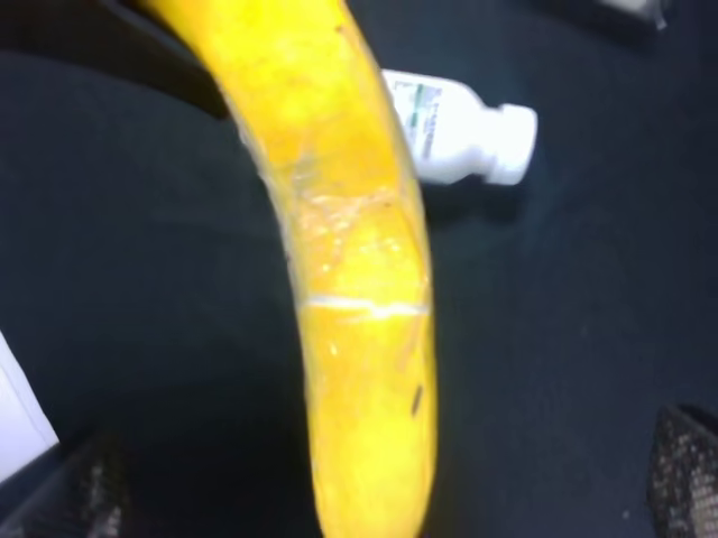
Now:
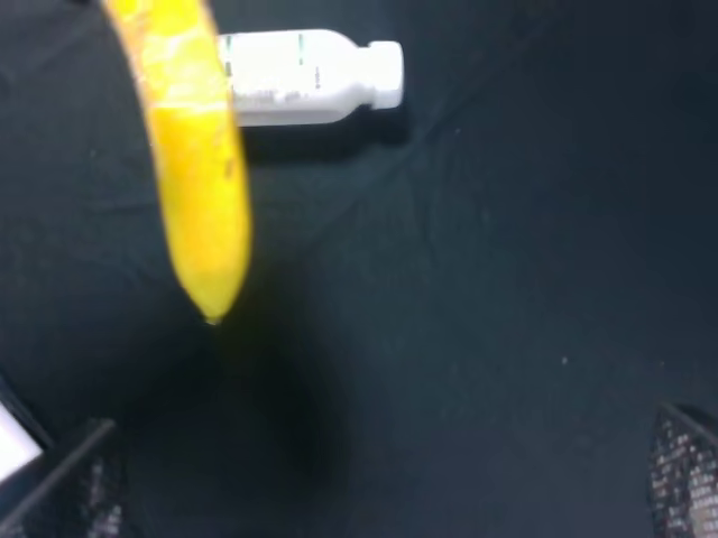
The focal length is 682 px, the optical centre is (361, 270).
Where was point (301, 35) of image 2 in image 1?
[421, 85]
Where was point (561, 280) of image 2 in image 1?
[653, 419]
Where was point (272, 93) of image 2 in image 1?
hidden
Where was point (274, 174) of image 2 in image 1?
hidden
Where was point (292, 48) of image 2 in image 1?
[406, 100]
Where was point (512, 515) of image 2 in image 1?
out of view
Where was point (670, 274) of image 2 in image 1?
out of view
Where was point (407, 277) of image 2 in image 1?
[477, 374]
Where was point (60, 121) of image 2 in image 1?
[132, 109]
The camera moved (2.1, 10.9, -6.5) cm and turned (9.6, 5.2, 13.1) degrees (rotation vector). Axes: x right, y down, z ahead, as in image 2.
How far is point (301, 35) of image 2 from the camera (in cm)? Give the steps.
Match in image 1: (421, 85)
Lens distortion: small
Without the rotation = (421, 85) rotated by (-9.6, -5.2, -13.1) degrees = (329, 201)
Parallax in y = 201 - 35 = 166 px
Pixels from centre = 201 - 270 = -69 px
Depth = (focal length × move down - pixels from centre × move ahead) / parallax = (682 × 10.9 - (-69) × (-6.5)) / 166 = (7433.8 - 448.5) / 166 = 6985.3 / 166 = 42.1 cm
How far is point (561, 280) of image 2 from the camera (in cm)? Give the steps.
Match in image 1: (653, 419)
Lens distortion: small
Without the rotation = (653, 419) rotated by (-9.6, -5.2, -13.1) degrees = (632, 470)
Parallax in y = 470 - 280 = 190 px
Pixels from centre = 470 - 270 = 200 px
Depth = (focal length × move down - pixels from centre × move ahead) / parallax = (682 × 10.9 - 200 × (-6.5)) / 190 = (7433.8 - (-1300)) / 190 = 8733.8 / 190 = 46.0 cm
